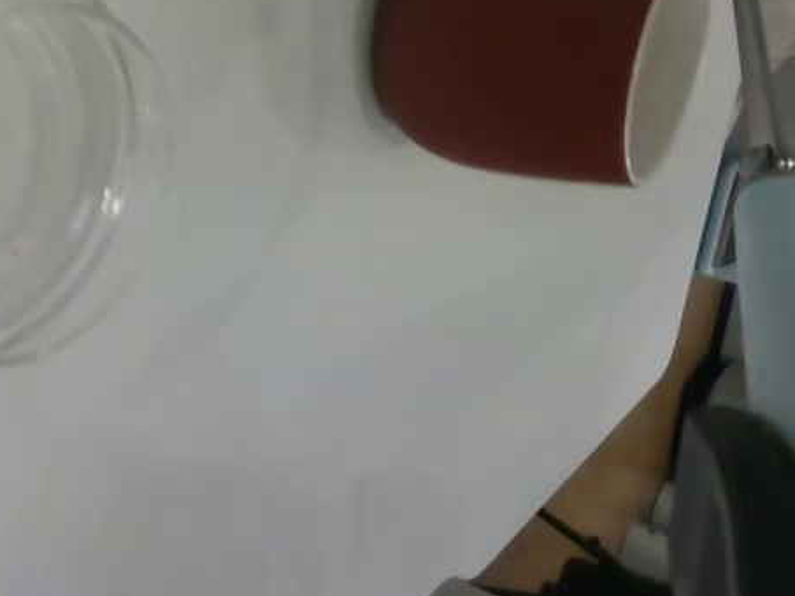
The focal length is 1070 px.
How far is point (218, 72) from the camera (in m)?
0.28
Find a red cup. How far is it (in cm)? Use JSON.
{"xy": [543, 18], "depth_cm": 30.8}
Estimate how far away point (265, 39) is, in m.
0.30
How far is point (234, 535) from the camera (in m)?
0.36
